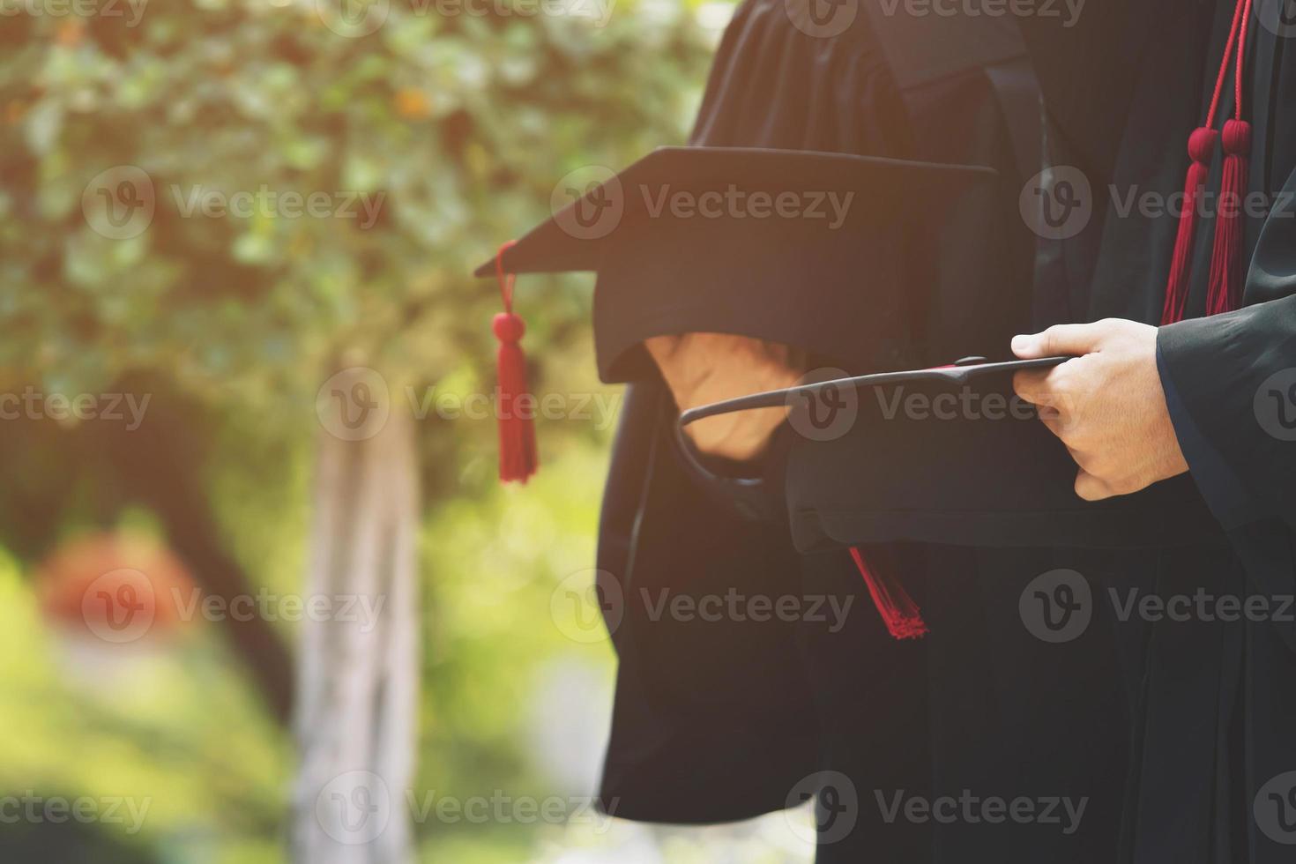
In terms of depth, which comes first from the camera: the surface at (946, 626) or the red fringe at (1230, 221)?

red fringe at (1230, 221)

Estimate how far the surface at (946, 626) lies from the red fringe at (1230, 221) in the physical scene. Answer in cm. Number only.

32.2

Give me the range from the camera to the surface at (906, 476). Answer in cm. Number only.

102.5

Need depth of the surface at (1128, 16) from the camera. Answer in cm. Number only.

109.2

i need the depth for the surface at (815, 527)
Answer in cm. Number only.

107.3

